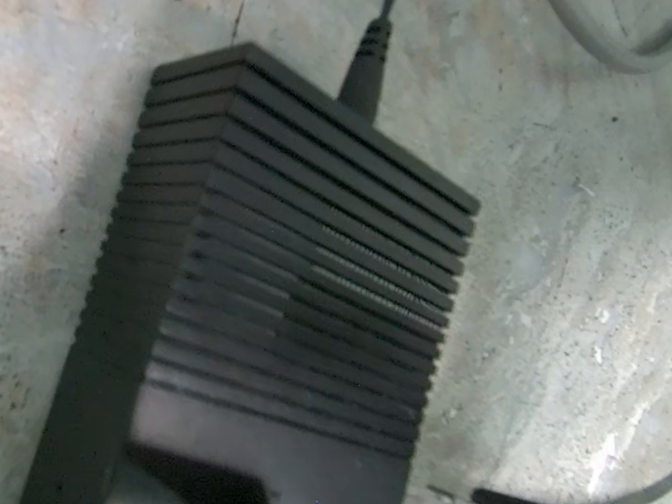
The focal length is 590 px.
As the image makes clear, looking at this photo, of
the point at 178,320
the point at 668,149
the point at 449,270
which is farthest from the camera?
the point at 668,149

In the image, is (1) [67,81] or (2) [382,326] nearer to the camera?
(1) [67,81]

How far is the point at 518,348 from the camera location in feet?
0.682

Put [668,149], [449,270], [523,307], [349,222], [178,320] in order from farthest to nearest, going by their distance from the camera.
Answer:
[668,149]
[523,307]
[449,270]
[349,222]
[178,320]

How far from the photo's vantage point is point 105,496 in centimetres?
7.9

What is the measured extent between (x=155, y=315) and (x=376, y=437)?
0.050 metres

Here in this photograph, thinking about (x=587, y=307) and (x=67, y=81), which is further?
(x=587, y=307)

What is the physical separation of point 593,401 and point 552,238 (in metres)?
0.059

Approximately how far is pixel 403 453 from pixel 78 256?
0.224ft

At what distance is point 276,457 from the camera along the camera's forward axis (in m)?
0.099

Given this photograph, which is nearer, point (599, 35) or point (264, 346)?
point (264, 346)

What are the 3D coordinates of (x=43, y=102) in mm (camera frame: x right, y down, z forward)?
(-49, -24, 90)

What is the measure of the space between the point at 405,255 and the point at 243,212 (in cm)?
3.7

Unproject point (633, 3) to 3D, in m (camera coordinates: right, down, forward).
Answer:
(0.097, -0.083, 0.250)

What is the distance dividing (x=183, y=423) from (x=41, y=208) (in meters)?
0.041

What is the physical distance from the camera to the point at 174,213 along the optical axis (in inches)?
3.49

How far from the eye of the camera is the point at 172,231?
0.286 feet

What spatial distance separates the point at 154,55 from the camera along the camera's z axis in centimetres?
10.6

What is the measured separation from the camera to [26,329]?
91 millimetres

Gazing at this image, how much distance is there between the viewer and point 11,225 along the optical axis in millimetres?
88

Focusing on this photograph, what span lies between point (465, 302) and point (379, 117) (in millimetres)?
58

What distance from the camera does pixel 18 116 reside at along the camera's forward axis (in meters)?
0.087

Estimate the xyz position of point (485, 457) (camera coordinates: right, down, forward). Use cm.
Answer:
(3.8, 5.4, 19.9)
